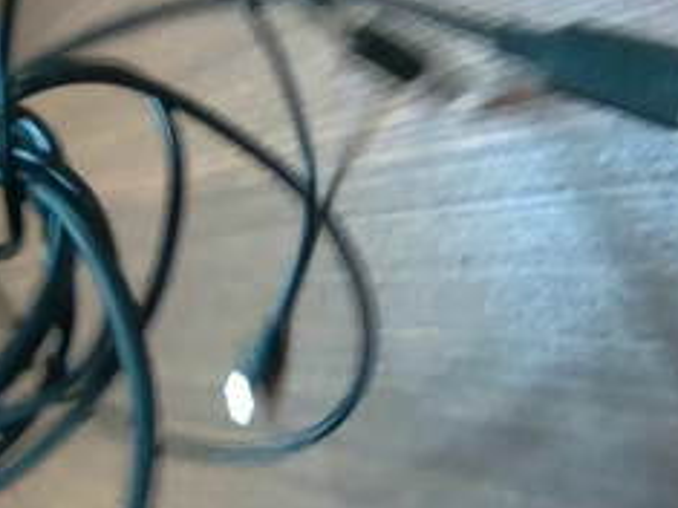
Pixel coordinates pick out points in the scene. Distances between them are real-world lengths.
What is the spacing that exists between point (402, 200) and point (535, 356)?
0.203 feet

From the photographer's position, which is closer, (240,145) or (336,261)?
(336,261)

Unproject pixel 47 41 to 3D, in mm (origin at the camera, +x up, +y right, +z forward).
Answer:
(127, -174, 536)

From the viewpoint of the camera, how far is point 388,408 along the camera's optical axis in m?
0.245

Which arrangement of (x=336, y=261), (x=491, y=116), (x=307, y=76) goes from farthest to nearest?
(x=307, y=76) > (x=336, y=261) > (x=491, y=116)

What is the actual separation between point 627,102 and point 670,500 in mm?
78

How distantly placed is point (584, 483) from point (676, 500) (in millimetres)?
19

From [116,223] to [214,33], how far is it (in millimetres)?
98

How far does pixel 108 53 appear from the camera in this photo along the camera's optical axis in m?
0.450

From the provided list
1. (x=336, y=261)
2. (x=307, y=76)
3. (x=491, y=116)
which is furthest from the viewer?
(x=307, y=76)

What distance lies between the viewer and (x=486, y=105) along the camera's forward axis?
0.780 feet

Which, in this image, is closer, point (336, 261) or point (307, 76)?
point (336, 261)

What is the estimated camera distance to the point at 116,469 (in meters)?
0.364

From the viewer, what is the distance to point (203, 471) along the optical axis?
1.013ft

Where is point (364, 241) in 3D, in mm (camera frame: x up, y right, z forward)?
(4, 6, 265)

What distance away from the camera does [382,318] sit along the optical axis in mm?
253

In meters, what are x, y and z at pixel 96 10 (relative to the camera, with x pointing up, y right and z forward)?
(0.128, -0.127, 0.475)

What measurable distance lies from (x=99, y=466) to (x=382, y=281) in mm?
182

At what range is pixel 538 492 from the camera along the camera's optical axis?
8.06 inches

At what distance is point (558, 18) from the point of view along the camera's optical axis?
0.225 metres

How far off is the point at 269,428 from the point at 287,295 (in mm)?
40

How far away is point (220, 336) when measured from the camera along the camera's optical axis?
0.316 metres

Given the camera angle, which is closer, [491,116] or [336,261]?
[491,116]
